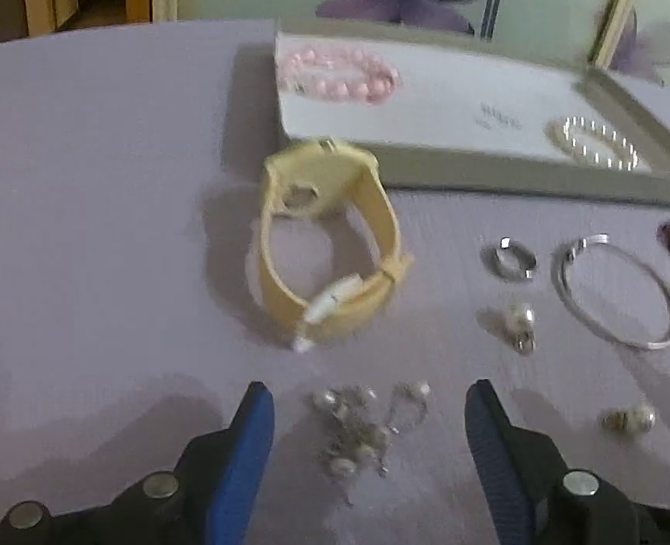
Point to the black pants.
I can't find the black pants in this picture.

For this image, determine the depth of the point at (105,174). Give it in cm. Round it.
22 centimetres

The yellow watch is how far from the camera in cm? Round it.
20 centimetres

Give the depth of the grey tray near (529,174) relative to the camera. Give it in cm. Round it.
23 centimetres

